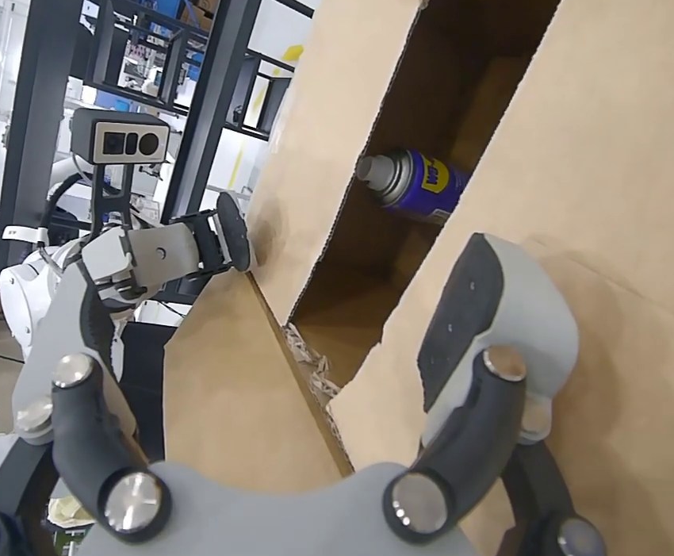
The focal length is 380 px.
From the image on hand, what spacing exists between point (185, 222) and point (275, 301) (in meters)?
0.094

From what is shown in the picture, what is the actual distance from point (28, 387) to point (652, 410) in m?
0.138

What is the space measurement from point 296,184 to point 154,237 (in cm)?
10.4

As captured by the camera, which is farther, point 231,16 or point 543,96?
point 231,16

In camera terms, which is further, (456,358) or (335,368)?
(335,368)

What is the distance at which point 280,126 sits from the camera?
281 millimetres

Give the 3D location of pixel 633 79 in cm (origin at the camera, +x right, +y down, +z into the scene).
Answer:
(8.1, -5.3, 10.1)

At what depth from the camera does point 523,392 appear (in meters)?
0.076

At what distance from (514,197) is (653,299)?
0.155ft

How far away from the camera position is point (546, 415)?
85 mm

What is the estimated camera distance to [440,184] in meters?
0.254

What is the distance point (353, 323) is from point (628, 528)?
0.612 ft

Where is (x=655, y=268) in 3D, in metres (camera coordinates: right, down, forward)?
(0.076, -0.002, 0.096)

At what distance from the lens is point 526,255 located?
9.1cm

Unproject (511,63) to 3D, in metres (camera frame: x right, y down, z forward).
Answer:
(0.136, -0.162, 0.286)

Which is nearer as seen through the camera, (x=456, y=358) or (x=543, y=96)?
(x=456, y=358)

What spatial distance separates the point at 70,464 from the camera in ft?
0.209

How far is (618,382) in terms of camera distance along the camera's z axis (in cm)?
10.0

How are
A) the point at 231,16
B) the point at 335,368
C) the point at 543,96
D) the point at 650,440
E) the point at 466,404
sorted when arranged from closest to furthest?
1. the point at 466,404
2. the point at 650,440
3. the point at 543,96
4. the point at 335,368
5. the point at 231,16

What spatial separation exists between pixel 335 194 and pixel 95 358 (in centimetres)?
14.6

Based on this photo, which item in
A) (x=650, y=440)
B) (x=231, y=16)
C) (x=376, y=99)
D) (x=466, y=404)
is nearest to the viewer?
(x=466, y=404)

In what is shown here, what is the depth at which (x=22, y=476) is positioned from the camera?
2.65 inches

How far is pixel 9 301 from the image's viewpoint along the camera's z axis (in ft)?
1.015
